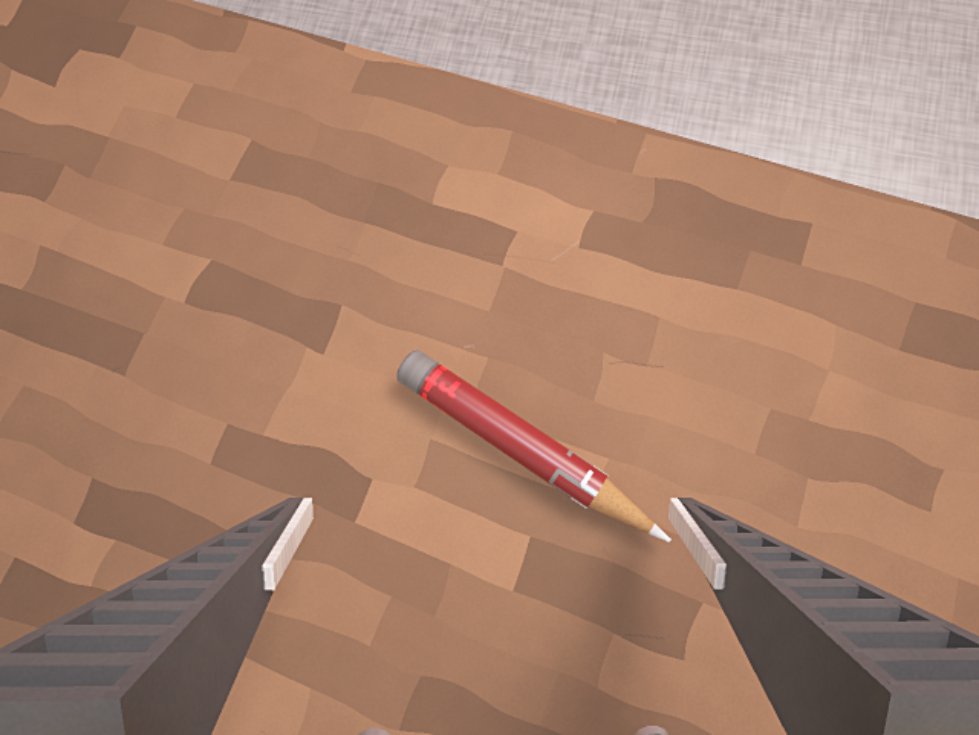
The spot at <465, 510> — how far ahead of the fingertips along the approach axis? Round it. 1 inch.
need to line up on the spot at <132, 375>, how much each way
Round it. 5 inches left and 1 inch up.
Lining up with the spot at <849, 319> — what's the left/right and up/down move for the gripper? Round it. 5 inches right and 2 inches up.
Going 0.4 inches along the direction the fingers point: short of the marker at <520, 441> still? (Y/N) Y.
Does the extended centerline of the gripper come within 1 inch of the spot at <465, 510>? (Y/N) Y.
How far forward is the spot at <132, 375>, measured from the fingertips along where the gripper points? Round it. 2 inches.
